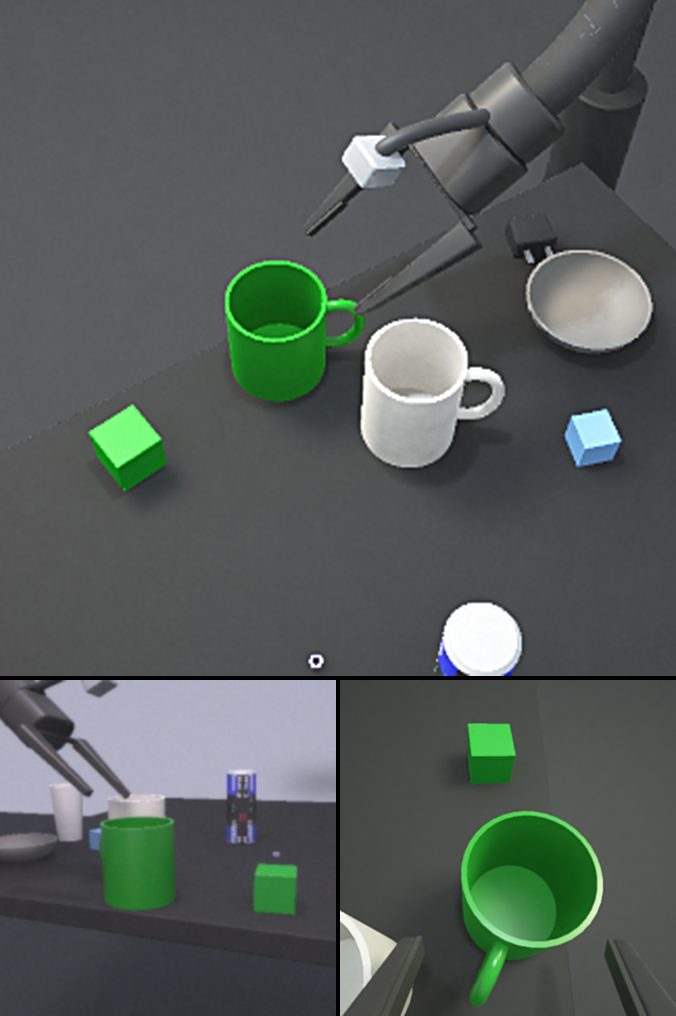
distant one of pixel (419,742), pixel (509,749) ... pixel (419,742)
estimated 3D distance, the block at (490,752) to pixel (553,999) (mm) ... 232
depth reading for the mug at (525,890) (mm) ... 262
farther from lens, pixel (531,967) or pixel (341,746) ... pixel (341,746)
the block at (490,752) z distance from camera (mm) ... 277
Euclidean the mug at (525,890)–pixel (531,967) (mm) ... 67
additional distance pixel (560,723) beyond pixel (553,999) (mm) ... 1256
